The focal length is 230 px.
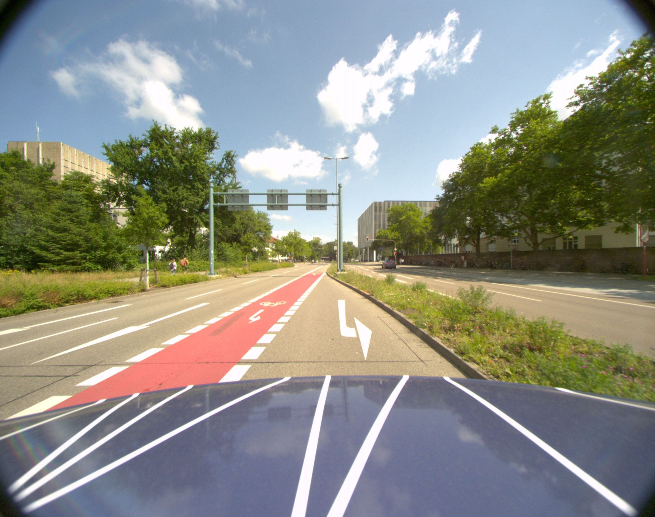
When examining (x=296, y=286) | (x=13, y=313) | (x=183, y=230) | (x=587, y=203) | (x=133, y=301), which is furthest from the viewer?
(x=183, y=230)

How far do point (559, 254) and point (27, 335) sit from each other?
3561cm

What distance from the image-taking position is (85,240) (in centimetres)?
1893

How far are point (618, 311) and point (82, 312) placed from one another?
17.9 metres

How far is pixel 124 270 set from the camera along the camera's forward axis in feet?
65.1

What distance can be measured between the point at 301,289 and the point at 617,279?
20977 millimetres

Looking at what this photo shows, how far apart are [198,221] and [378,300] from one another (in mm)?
26630

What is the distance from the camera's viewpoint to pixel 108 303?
9.44 m

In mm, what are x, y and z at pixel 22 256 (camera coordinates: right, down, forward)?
(-23976, -346, 17979)

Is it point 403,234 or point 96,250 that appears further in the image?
point 403,234

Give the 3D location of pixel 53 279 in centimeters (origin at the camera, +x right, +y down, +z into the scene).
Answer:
(-1681, 114, 1405)

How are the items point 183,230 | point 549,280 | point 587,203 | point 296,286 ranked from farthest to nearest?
point 183,230 → point 587,203 → point 549,280 → point 296,286

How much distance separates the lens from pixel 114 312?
8.11m

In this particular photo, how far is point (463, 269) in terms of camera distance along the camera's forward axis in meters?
29.1

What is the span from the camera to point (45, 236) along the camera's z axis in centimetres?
1756

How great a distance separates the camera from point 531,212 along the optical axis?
2125cm

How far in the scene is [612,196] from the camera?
17.5 metres

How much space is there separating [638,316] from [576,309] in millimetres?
1218

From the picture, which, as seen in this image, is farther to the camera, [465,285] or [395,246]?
[395,246]

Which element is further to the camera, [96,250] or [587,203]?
[587,203]

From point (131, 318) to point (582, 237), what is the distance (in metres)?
45.1

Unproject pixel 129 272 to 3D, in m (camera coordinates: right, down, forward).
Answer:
(-17.55, 0.96, 20.30)

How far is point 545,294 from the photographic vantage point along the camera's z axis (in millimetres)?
10894
